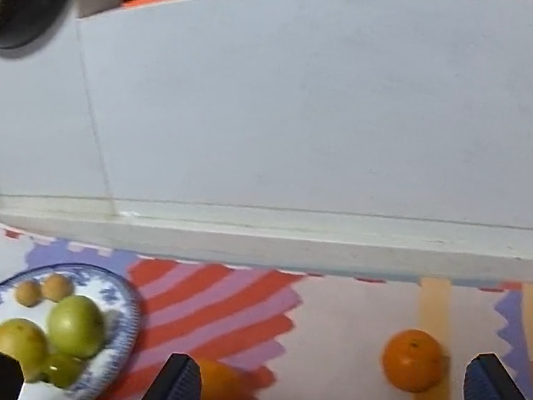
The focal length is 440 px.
Operator: Which would survive longer if the image were gradually cropped from the left: the large yellow fruit seen at (18, 339) or the small orange fruit seen at (411, 355)?
Robot: The small orange fruit
Operator: Seen from the camera, does reaching the green apple seen at (77, 333) from its left put the hand between the small orange fruit seen at (411, 355) and the green apple seen at (77, 333)?
Robot: No
